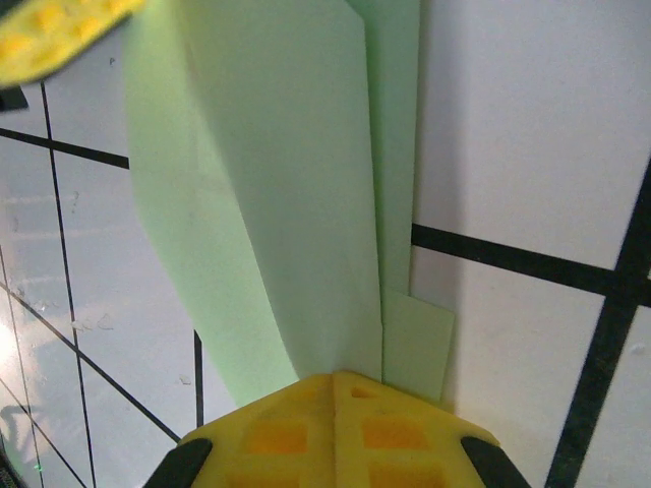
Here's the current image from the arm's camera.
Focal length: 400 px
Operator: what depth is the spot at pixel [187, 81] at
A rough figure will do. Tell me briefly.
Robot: Close to 4 inches.
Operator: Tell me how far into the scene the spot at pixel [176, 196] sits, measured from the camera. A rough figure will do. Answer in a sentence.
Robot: The camera is 4 inches from the spot at pixel [176, 196].
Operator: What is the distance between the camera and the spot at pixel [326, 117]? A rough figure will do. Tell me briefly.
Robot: Somewhere near 3 inches.
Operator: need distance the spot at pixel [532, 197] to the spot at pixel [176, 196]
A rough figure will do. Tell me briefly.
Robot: Straight line: 4 inches.
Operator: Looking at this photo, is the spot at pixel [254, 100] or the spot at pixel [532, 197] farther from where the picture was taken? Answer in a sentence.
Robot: The spot at pixel [254, 100], it's more distant.
